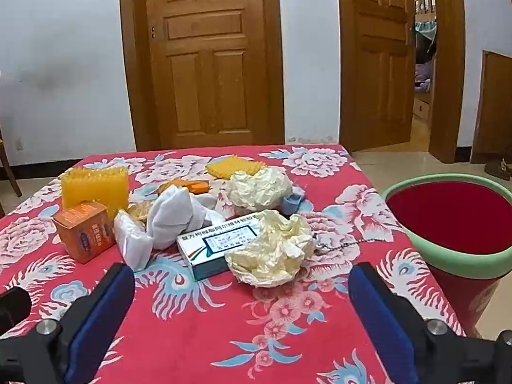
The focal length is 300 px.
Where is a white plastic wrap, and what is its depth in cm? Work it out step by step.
Pixel: (270, 260)
Edge pixels: (245, 282), (301, 216)
Apparent size = √((301 - 245)² + (282 - 216)²) = 87 px
True size ≈ 7.1 cm
Distance from the camera = focal length · true size / apparent size = 300 · 7.1 / 87 = 24.5 cm
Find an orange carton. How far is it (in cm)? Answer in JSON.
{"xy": [83, 227], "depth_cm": 26.3}
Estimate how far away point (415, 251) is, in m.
0.253
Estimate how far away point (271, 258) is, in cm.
22.7
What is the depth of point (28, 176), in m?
2.044
